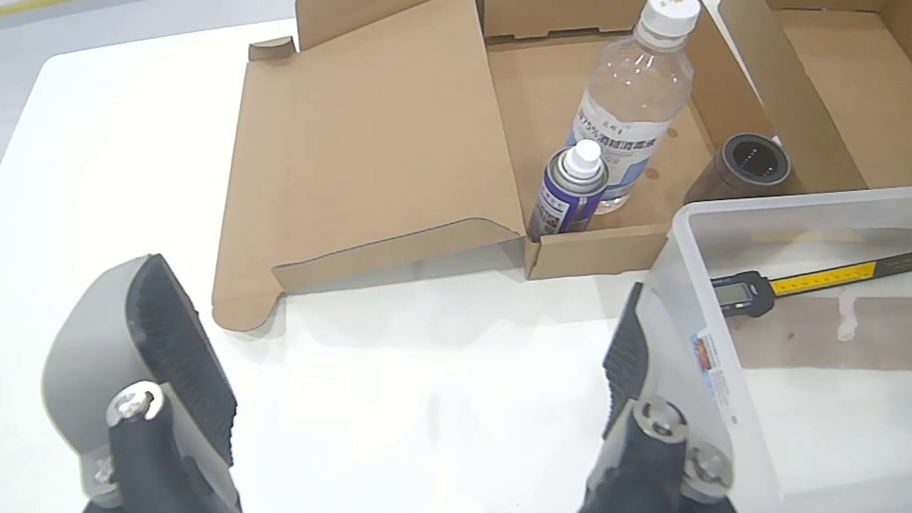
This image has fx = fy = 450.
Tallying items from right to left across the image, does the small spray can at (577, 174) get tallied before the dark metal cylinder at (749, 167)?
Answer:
no
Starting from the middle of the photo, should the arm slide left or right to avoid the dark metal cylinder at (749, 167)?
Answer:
left
